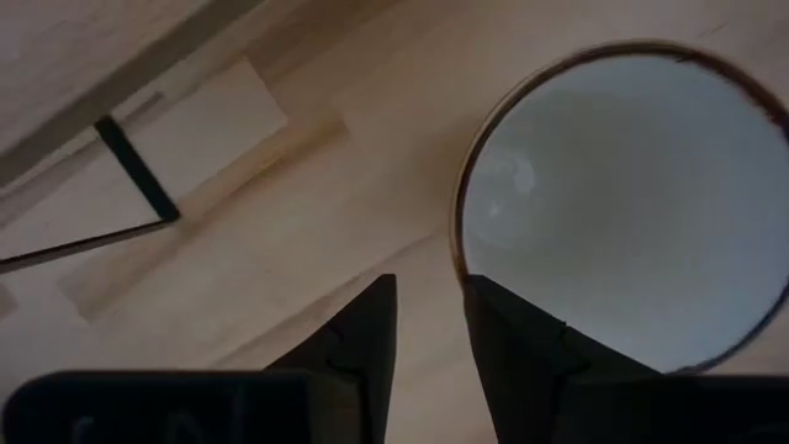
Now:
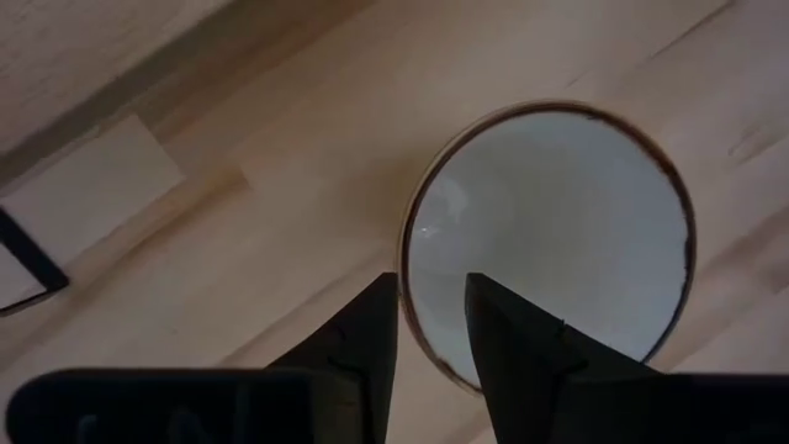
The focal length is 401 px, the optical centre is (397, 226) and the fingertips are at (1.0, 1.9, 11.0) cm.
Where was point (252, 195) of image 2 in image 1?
[349, 145]
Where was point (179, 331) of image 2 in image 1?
[271, 273]
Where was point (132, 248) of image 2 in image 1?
[236, 188]
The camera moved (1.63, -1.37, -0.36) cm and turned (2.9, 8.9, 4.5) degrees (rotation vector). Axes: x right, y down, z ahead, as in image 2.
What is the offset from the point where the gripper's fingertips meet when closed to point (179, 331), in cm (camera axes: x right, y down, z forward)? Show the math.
In image 1: (271, 273)
Lens distortion: small, but the point shifts too little to triangulate reliably
Estimated depth ≈ 22.5 cm
Right of the camera ≈ -12.4 cm
Down from the camera ≈ 5.9 cm
Offset = (right, down, depth) - fingertips = (-12.4, 5.9, 22.5) - (1.0, 1.9, 11.0) = (-13.4, 4.0, 11.5) cm
Between the fingers? no
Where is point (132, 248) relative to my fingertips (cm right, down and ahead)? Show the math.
In image 1: (236, 188)
Lens distortion: small
Corrected for the turn = (236, 188) rotated by (-2.9, -8.9, -4.5) degrees = (157, 222)
Shift in y = 222 - 248 = -26 px
Pixels from centre = 222 - 226 = -4 px
Depth = (focal length × move down - pixels from centre × move ahead) / shift = (401 × (-1.37) - (-4) × (-0.36)) / (-26) = (-549.37 - 1.44) / (-26) = -550.81 / (-26) = 21.2 cm
Right of the camera ≈ -14.2 cm
Down from the camera ≈ 1.2 cm
Offset = (right, down, depth) - fingertips = (-14.2, 1.2, 21.2) - (1.0, 1.9, 11.0) = (-15.2, -0.7, 10.2) cm
Between the fingers? no
